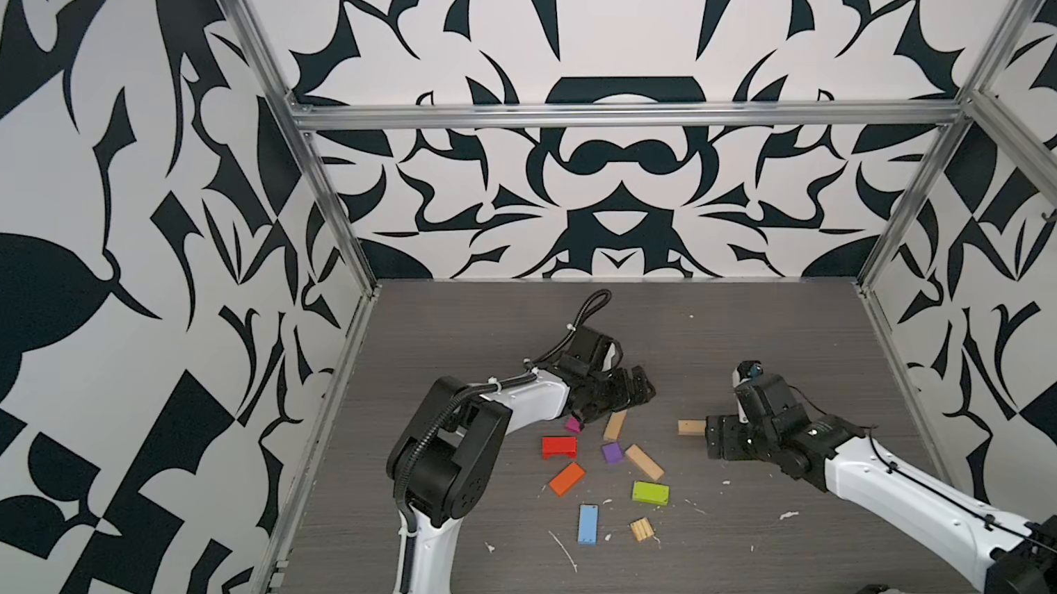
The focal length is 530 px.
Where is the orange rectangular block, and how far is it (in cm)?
(572, 473), 92.2 cm
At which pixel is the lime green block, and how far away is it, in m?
(645, 492), 0.900 m
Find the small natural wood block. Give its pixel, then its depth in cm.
(642, 529), 86.0 cm
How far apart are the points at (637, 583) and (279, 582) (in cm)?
56.3
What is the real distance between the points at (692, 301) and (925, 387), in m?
0.52
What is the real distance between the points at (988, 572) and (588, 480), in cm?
60.0
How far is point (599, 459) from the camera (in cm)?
94.8
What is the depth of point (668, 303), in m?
1.24
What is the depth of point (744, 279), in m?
1.28
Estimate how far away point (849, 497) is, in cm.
57.9
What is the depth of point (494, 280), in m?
1.27
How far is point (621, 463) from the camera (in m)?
0.95
